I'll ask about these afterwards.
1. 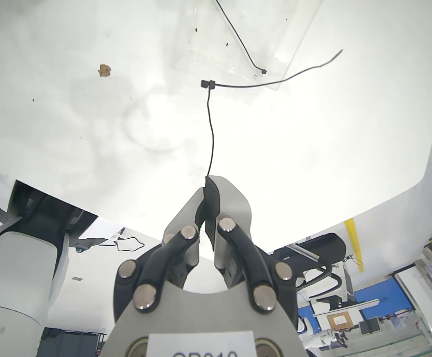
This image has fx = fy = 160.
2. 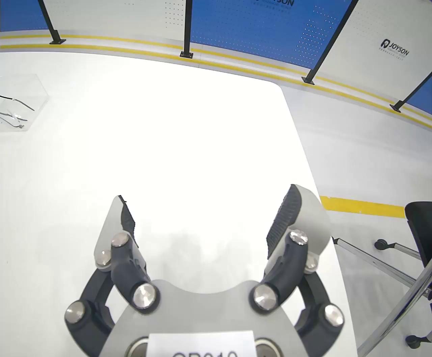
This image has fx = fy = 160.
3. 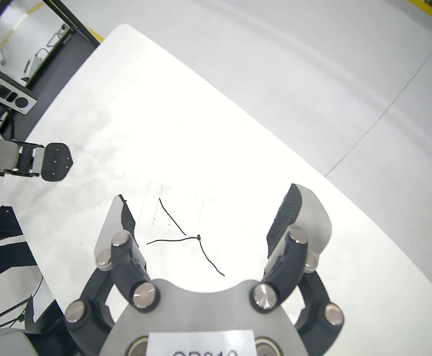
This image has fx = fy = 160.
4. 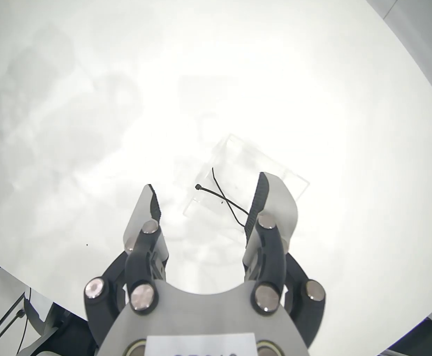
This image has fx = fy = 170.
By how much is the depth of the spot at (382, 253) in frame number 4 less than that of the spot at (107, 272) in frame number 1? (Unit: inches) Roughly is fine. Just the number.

69

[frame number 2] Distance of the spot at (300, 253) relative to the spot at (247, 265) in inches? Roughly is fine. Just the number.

5

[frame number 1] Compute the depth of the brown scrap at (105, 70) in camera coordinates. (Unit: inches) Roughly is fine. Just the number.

7

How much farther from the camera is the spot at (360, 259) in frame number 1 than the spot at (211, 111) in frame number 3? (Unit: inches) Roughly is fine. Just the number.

93

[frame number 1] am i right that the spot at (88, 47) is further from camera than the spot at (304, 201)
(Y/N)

N

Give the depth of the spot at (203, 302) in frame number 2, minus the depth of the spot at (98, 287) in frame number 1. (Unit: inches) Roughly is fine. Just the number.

-85

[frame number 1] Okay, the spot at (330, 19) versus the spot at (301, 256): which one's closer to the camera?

spot at (330, 19)

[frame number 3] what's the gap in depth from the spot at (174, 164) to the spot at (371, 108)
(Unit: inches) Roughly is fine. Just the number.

16

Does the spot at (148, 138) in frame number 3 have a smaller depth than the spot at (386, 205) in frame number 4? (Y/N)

N

